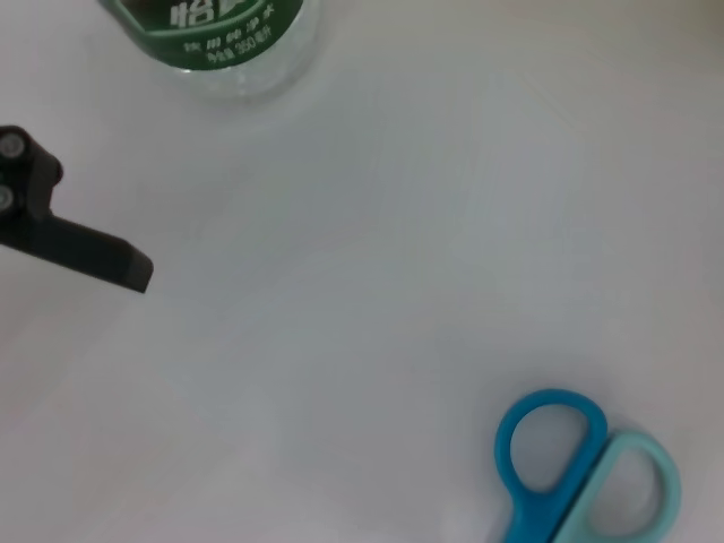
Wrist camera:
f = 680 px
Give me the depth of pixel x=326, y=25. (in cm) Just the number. 22.4
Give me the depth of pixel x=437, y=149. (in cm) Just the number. 21.5
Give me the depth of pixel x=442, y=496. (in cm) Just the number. 20.0
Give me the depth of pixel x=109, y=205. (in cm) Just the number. 22.2
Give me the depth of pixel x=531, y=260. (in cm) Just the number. 20.7
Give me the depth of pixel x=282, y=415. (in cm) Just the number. 20.8
